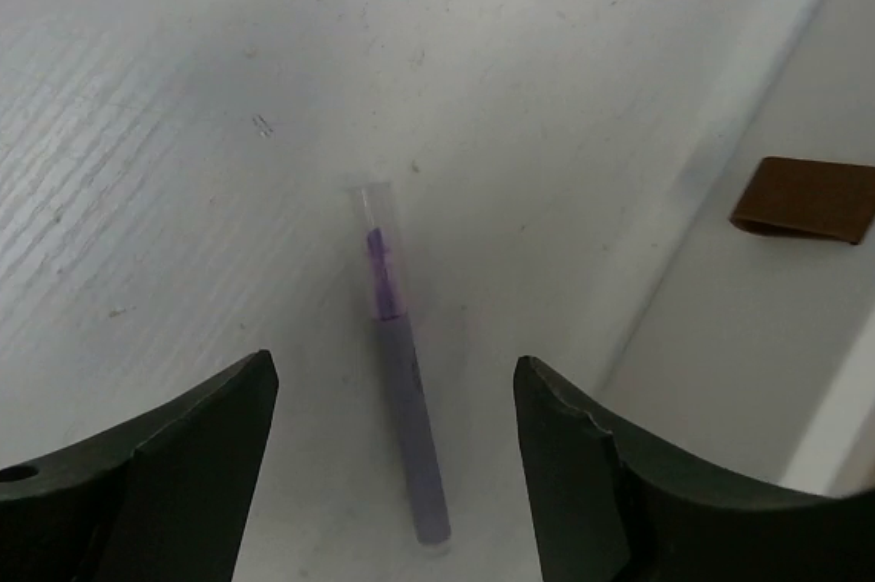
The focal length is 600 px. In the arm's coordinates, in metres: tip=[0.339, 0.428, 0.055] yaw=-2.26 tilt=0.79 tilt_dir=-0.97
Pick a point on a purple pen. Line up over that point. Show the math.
Purple pen: at (382, 239)
Going straight down, the gripper lands at: (369, 341)
Gap right in the picture ≈ 0.004 m
Gap up in the picture ≈ 0.030 m
Picture right, in the arm's axes = (cos(yaw), sin(yaw)) = (cos(-2.26), sin(-2.26)) = (-0.636, -0.772)
Picture up, in the arm's axes = (-sin(yaw), cos(yaw)) = (0.772, -0.636)
Move = gap right × picture right + gap up × picture up = 0.004 × (-0.636, -0.772) + 0.030 × (0.772, -0.636) = (0.021, -0.022) m
Goal = tip + move = (0.339, 0.428) + (0.021, -0.022) = (0.360, 0.406) m
Distance to move = √(0.021² + (-0.022)²) = 0.030 m
Already lined up (within 0.02 m)? 0.030 ≥ 0.02, so no
